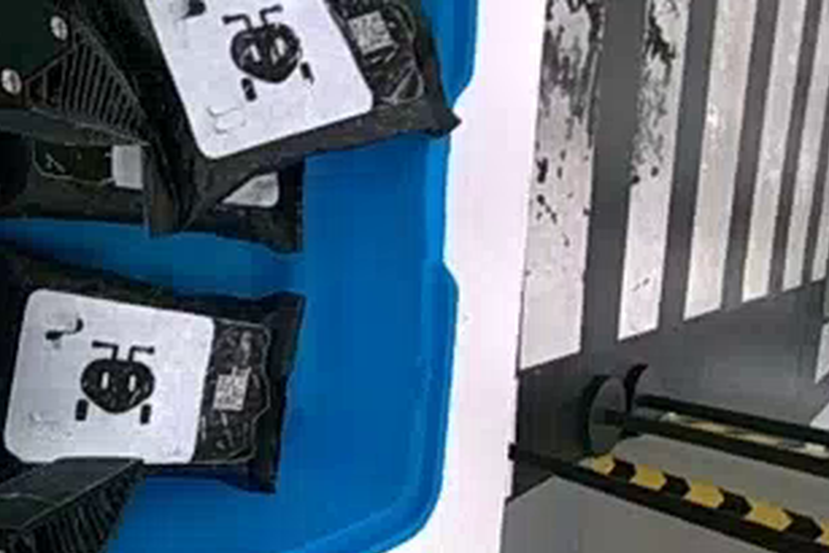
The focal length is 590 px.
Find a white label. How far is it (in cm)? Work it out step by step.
Location: (112, 357)
Edges: (14, 372), (200, 402)
Apparent size = √((200 - 14)² + (402 - 372)²) = 188 px
Real size ≈ 6.4 cm
Depth = focal length · real size / apparent size = 590 · 6.4 / 188 = 20.1 cm
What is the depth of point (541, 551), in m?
2.155
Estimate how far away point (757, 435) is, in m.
2.669
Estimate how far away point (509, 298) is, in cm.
43.1
